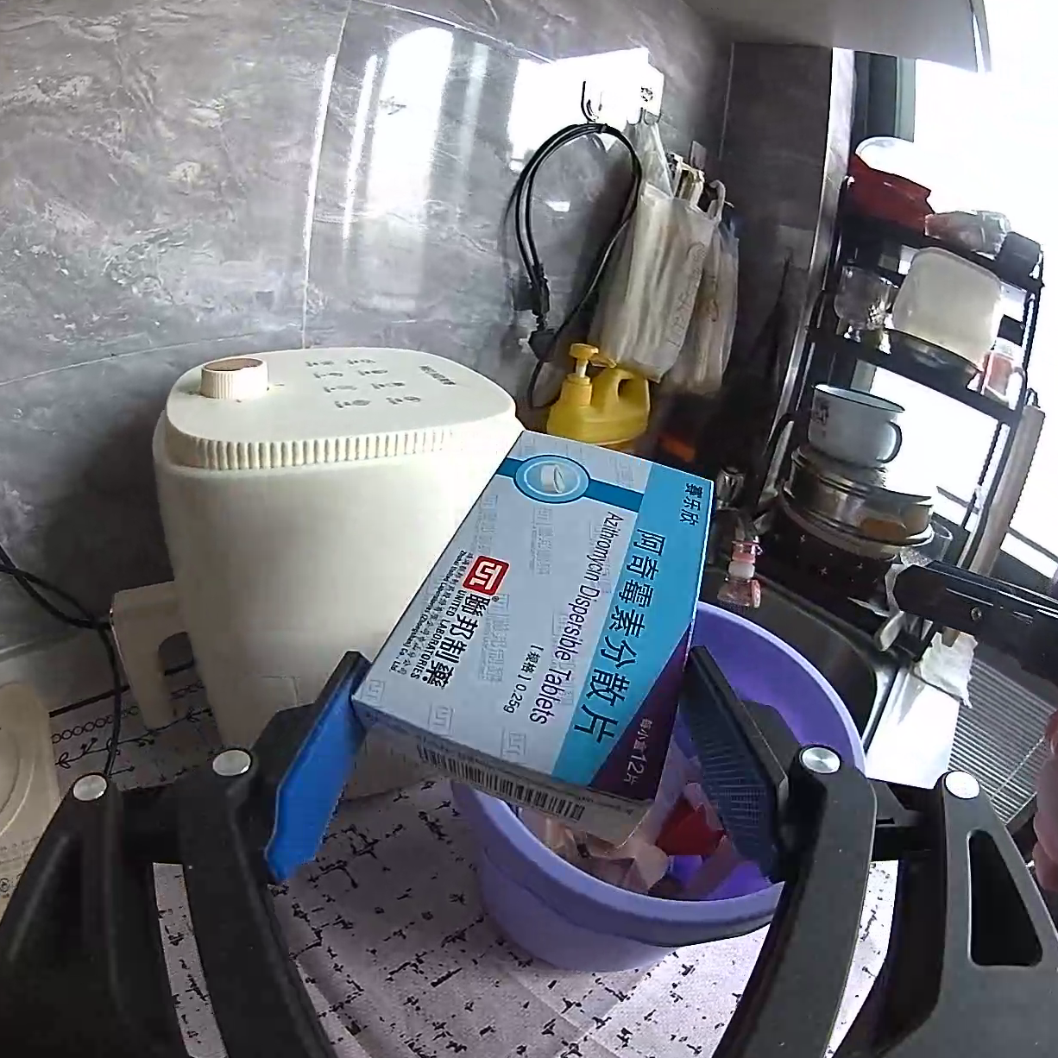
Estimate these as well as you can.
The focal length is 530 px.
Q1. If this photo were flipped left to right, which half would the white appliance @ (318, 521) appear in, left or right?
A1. Right.

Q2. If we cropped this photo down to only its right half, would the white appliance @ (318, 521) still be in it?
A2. No.

